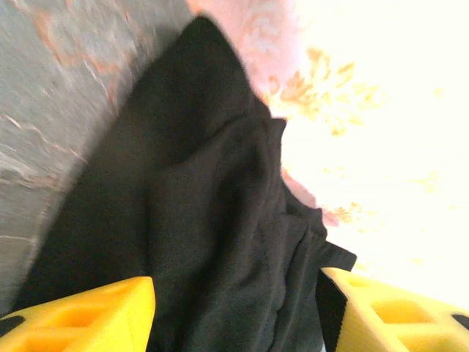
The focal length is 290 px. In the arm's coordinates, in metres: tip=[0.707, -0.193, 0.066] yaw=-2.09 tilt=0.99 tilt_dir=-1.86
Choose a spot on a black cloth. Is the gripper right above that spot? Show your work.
Black cloth: at (127, 214)
Going straight down, the gripper lands at: (158, 252)
Gap right in the image: about -0.014 m
Gap up in the image: about 0.022 m
Image right, in the arm's axes = (cos(yaw), sin(yaw)) = (cos(-2.09), sin(-2.09)) = (-0.496, -0.868)
Image up, in the arm's axes = (-sin(yaw), cos(yaw)) = (0.868, -0.496)
Move = gap right * image right + gap up * image up = -0.014 * (-0.496, -0.868) + 0.022 * (0.868, -0.496) = (0.026, 0.001) m
New position = tip + move = (0.707, -0.193) + (0.026, 0.001) = (0.733, -0.192) m
Length of the move = sqrt(0.026^2 + 0.001^2) = 0.026 m
Lined up (within 0.02 m)? 0.026 >= 0.02, so no
